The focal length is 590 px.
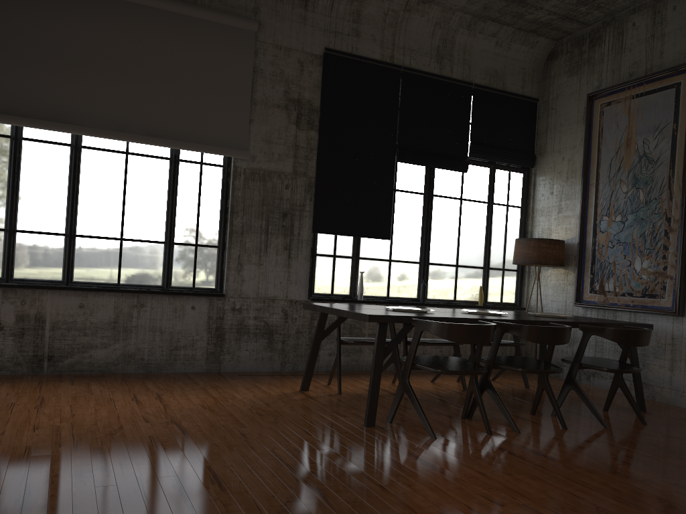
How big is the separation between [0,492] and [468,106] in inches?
312

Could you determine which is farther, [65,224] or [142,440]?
[65,224]

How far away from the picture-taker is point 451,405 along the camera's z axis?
6416mm

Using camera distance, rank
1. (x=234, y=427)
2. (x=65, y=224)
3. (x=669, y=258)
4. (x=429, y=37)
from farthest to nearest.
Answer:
(x=429, y=37) → (x=669, y=258) → (x=65, y=224) → (x=234, y=427)

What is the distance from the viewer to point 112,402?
18.3 feet

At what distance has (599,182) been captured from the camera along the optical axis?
332 inches

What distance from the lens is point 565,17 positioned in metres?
8.57

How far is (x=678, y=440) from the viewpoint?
553cm

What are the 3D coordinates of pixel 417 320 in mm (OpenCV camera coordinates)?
(654, 396, 5250)

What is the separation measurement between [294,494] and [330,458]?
78cm

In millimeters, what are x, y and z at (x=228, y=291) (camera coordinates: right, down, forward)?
(-1467, 196, 7580)

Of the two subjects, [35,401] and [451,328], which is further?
[35,401]

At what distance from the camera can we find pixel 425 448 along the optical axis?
15.4 feet

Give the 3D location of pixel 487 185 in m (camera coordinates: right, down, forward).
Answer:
(2.28, -1.43, 9.39)

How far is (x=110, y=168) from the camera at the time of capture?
7040 mm

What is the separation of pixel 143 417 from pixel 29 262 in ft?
9.20

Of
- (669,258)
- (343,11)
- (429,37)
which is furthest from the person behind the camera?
(429,37)

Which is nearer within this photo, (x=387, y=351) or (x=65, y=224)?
(x=387, y=351)

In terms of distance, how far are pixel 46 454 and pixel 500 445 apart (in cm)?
344

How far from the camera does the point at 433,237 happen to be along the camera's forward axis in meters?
8.99

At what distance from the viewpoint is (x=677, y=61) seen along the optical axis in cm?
750

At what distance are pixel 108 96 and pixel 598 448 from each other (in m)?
6.32

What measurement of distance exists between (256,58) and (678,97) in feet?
17.5
